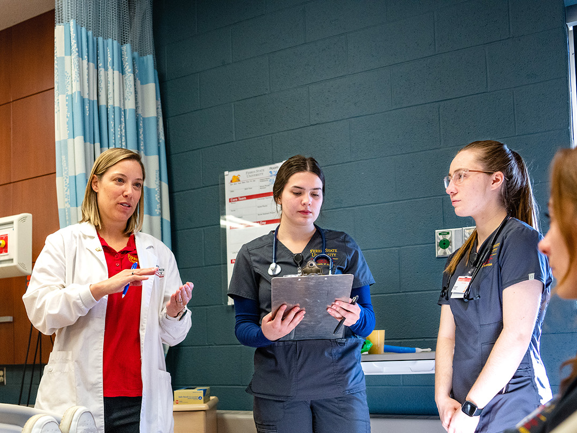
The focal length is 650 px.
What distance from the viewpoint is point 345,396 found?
213 centimetres

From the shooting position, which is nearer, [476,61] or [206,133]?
[476,61]

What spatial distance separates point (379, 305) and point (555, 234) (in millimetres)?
2222

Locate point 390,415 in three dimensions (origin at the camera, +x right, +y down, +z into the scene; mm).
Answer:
(463, 915, 3066)

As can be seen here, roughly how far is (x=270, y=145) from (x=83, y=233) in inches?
62.7

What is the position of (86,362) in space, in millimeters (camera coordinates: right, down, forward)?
(-625, 453, 1961)

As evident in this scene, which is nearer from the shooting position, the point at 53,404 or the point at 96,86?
the point at 53,404

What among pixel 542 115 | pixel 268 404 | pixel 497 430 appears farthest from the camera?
pixel 542 115

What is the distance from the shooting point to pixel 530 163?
9.68 ft

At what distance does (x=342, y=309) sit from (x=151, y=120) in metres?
2.10

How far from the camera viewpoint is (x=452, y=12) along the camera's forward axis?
3.19m

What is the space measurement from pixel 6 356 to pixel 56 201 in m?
1.05

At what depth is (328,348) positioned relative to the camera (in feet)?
7.07

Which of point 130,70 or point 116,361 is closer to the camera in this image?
point 116,361

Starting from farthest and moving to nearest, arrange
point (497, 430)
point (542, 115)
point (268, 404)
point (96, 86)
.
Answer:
point (96, 86)
point (542, 115)
point (268, 404)
point (497, 430)

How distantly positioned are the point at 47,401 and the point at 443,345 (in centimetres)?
124

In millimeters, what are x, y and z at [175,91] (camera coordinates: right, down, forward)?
(-685, -759, 3879)

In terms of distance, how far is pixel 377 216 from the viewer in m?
3.22

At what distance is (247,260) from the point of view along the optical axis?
2324 mm

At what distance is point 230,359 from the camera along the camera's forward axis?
138 inches

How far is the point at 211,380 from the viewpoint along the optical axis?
3532 millimetres

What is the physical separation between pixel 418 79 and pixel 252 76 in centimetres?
93

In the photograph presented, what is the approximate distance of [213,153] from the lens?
370cm
